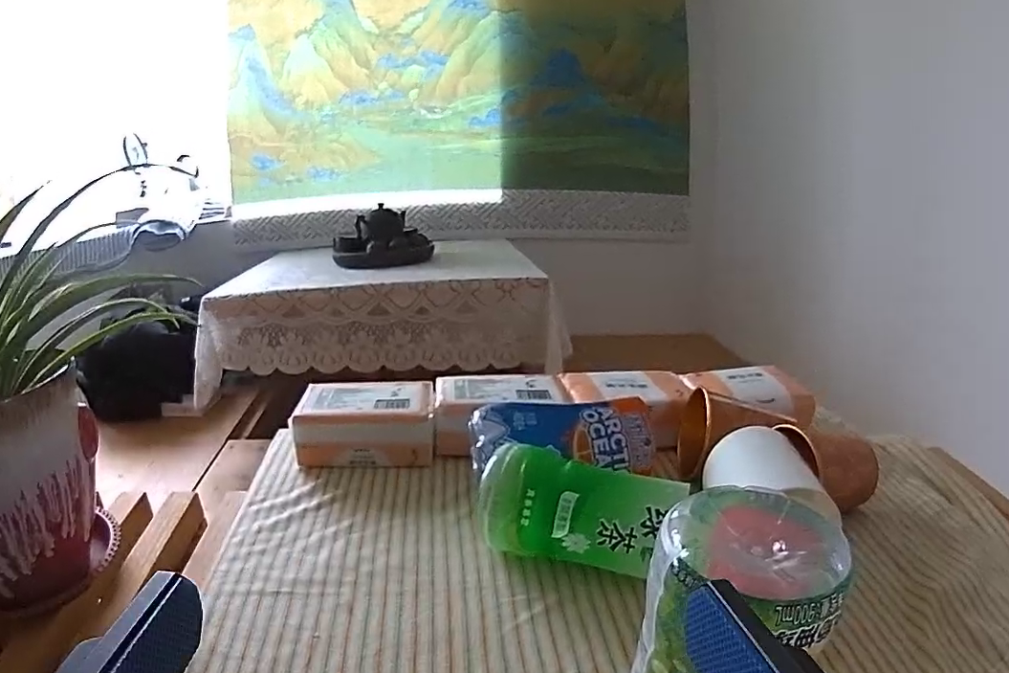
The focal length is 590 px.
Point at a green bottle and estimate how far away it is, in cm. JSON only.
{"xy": [544, 504], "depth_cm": 31.6}
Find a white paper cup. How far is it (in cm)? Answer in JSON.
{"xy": [752, 458], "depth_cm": 31.6}
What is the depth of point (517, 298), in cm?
112.1
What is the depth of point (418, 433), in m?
0.45
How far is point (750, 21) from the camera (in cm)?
125.3
